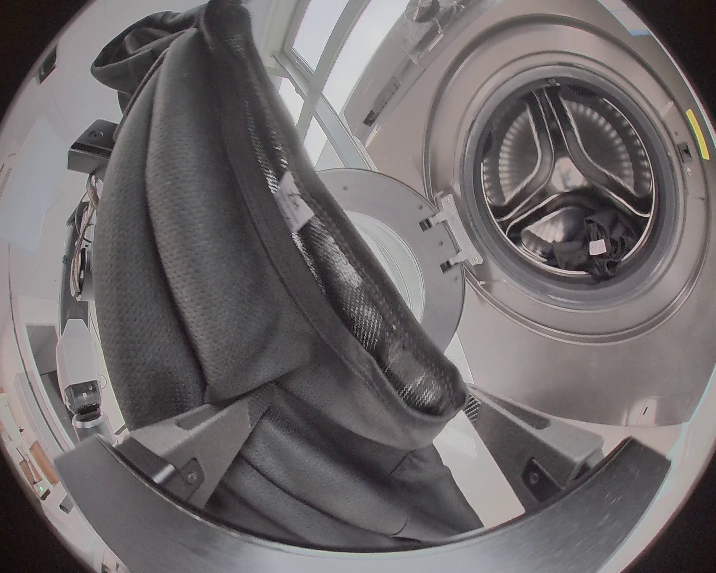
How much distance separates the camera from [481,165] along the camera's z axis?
25.7 centimetres

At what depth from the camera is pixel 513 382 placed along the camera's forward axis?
1.116 ft

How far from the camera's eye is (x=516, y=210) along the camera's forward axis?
0.423 meters

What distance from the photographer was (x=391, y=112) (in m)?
0.278

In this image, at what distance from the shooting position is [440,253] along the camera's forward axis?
0.301 m

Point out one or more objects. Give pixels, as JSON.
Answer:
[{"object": "white tag", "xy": [292, 205]}]

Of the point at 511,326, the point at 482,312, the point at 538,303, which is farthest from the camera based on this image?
the point at 482,312

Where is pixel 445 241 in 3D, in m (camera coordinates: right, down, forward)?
(0.142, -0.074, 0.297)

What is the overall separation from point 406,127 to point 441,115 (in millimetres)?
70

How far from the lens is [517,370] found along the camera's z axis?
322mm

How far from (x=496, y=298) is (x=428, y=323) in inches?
5.60

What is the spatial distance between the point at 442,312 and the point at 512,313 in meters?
0.136

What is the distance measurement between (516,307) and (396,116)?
406mm

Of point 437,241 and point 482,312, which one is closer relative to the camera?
point 437,241

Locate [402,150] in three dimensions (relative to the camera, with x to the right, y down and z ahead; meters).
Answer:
(0.082, -0.255, 0.313)

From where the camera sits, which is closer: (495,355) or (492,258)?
(492,258)

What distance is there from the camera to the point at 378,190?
297mm

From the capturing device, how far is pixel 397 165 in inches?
13.50
